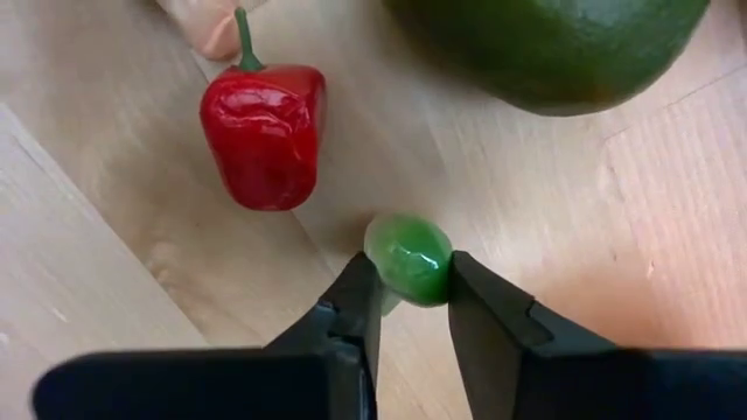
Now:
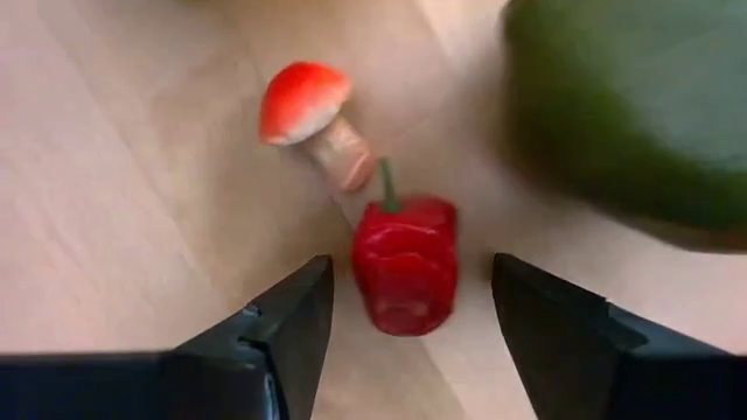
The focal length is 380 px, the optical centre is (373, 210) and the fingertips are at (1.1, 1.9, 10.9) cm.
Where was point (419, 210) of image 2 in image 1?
[280, 72]
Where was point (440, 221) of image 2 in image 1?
[304, 90]
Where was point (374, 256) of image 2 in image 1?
[224, 114]
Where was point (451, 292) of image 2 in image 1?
[313, 170]
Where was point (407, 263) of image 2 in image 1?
[260, 124]
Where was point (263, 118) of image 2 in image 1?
out of view
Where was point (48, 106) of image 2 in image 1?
out of view
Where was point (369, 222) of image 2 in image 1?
[222, 78]
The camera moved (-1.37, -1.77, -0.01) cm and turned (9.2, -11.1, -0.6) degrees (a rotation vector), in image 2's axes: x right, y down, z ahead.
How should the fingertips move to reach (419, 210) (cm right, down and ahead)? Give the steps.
In image 1: (280, 72)
Lens distortion: small
With the camera's turn undone = (280, 72) rotated by (-9.2, 11.1, 0.6) degrees = (359, 140)
Disparity in y = 140 - 210 = -70 px
Pixels from centre = 140 - 210 = -70 px
Depth = (focal length · move down - pixels from centre · move ahead) / disparity = (380 · (-1.77) - (-70) · (-0.01)) / (-70) = (-672.6 - 0.7) / (-70) = -673.3 / (-70) = 9.6 cm
Right of the camera = (x - centre x) · depth / focal length = (419 - 373) · 9.6 / 380 = 1.2 cm
Down from the camera = (y - centre y) · depth / focal length = (210 - 210) · 9.6 / 380 = 0.0 cm
Offset = (right, down, depth) - fingertips = (1.2, 0.0, 9.6) - (1.1, 1.9, 10.9) = (0.1, -1.9, -1.3) cm
If I closed now, would that point be between the fingertips? no
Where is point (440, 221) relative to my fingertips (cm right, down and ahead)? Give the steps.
In image 1: (304, 90)
Lens distortion: small
With the camera's turn undone = (304, 90) rotated by (-9.2, 11.1, 0.6) degrees = (381, 156)
Disparity in y = 156 - 221 = -65 px
Pixels from centre = 156 - 210 = -54 px
Depth = (focal length · move down - pixels from centre · move ahead) / disparity = (380 · (-1.77) - (-54) · (-0.01)) / (-65) = (-672.6 - 0.54) / (-65) = -673.14 / (-65) = 10.4 cm
Right of the camera = (x - centre x) · depth / focal length = (440 - 373) · 10.4 / 380 = 1.8 cm
Down from the camera = (y - centre y) · depth / focal length = (221 - 210) · 10.4 / 380 = 0.3 cm
Offset = (right, down, depth) - fingertips = (1.8, 0.3, 10.4) - (1.1, 1.9, 10.9) = (0.7, -1.6, -0.5) cm
If I closed now, would that point be between the fingertips? maybe
